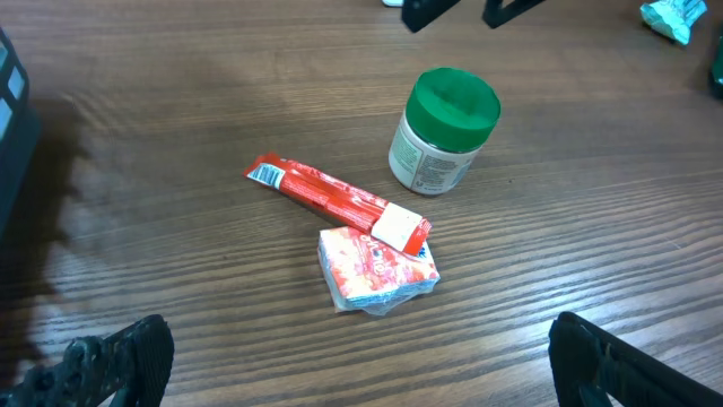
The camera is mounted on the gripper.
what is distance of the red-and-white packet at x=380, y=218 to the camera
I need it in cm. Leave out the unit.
25.2

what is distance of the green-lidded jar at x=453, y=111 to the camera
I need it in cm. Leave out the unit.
25.5

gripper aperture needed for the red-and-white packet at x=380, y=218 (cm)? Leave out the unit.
2.6

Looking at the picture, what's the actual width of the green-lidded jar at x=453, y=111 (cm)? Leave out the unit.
6.0

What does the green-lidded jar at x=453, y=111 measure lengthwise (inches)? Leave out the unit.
3.9

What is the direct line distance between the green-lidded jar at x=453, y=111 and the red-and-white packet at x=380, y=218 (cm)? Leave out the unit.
9.0

